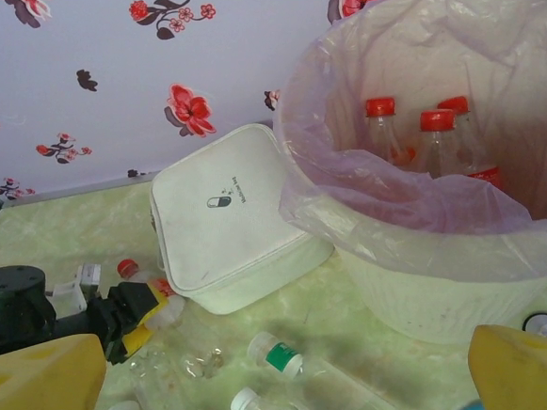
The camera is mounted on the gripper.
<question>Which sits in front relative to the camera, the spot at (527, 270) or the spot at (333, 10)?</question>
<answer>The spot at (527, 270).</answer>
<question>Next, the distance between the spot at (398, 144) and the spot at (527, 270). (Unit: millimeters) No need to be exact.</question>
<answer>242 millimeters.</answer>
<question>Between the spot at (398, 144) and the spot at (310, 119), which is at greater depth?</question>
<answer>The spot at (398, 144).</answer>
